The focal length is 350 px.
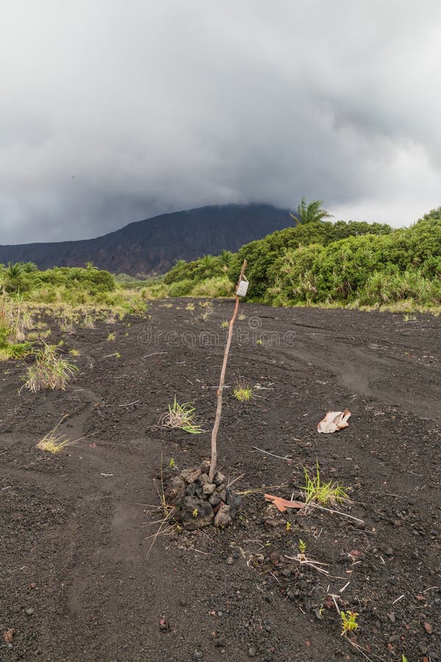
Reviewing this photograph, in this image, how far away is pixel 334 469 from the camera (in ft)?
9.75

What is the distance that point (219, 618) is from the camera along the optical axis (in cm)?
178

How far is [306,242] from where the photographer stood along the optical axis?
17500 mm

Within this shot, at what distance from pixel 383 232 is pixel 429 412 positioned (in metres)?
14.2

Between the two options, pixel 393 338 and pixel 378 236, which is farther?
pixel 378 236

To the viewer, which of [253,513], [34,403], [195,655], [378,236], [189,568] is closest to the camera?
[195,655]

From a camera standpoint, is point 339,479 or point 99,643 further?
point 339,479

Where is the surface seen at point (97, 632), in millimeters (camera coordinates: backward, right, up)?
(-1730, -607, -1485)

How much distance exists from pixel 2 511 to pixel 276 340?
19.3 feet

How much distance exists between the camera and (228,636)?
5.56 feet

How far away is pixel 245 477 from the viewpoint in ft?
9.70

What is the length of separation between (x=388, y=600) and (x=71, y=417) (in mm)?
3707

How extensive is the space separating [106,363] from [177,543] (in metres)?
4.58

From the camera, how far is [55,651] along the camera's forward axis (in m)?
1.64

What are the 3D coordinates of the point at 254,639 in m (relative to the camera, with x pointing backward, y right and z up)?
(-1.67, 0.16, -1.47)

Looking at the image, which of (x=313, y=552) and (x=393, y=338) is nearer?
(x=313, y=552)

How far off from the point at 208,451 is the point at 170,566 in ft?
4.37

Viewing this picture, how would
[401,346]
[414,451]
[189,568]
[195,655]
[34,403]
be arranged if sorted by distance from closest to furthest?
[195,655], [189,568], [414,451], [34,403], [401,346]

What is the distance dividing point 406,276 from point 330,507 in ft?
34.8

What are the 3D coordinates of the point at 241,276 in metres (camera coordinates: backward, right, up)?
(-2.41, 0.14, 0.38)

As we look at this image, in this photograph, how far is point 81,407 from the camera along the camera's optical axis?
4.57 meters

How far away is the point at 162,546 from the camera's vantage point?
2260mm

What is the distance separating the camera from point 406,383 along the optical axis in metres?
4.68
